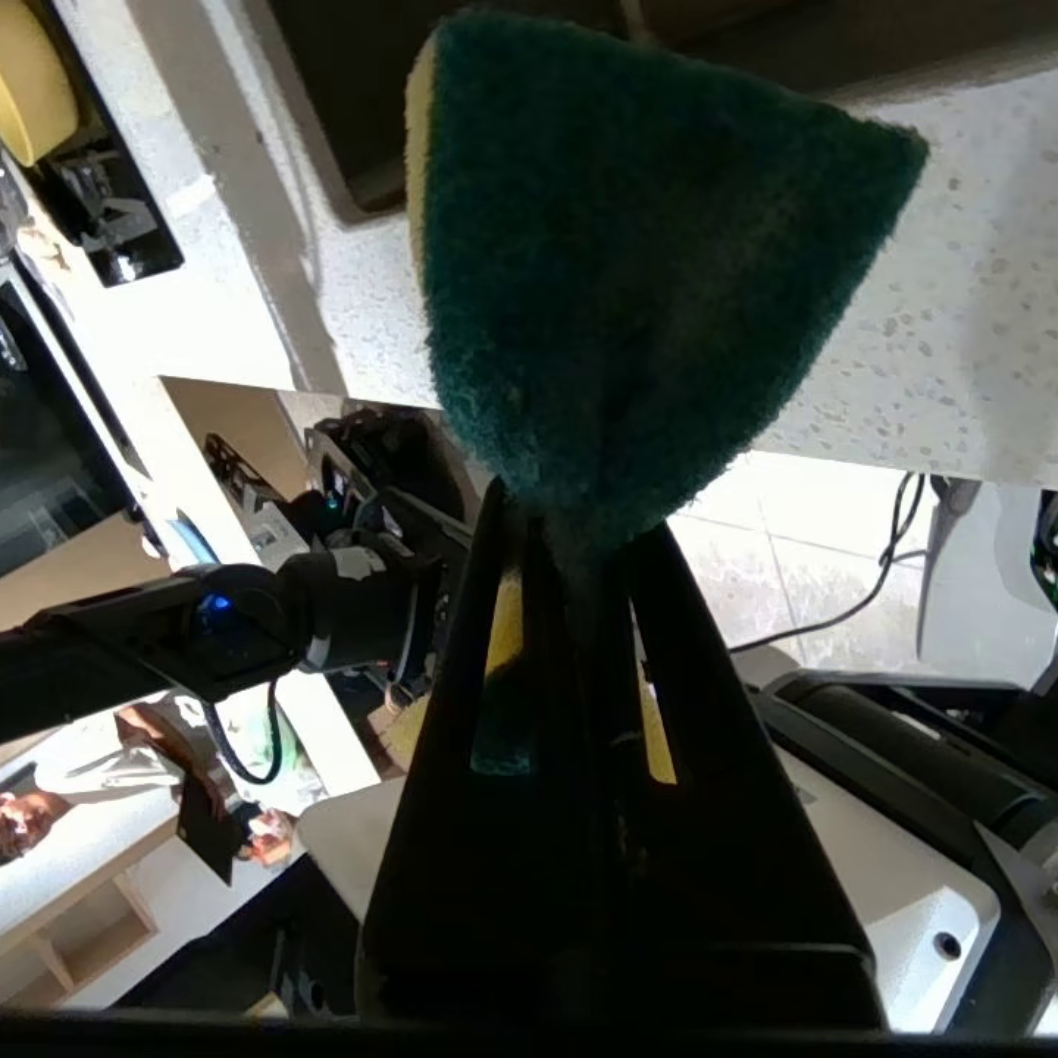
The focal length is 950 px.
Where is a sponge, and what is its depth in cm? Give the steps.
Pixel: (653, 203)
Edges: (531, 509), (687, 61)
Size in the image = √((687 − 531)² + (509 − 61)²) = 474 px
Real size ≈ 4.6 cm
Depth = focal length × real size ÷ size in the image = 950 × 4.6 ÷ 474 = 9.2 cm
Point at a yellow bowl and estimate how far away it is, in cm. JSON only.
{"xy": [12, 71], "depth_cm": 65.5}
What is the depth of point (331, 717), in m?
1.482
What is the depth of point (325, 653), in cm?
63.7
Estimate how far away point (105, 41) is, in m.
0.600
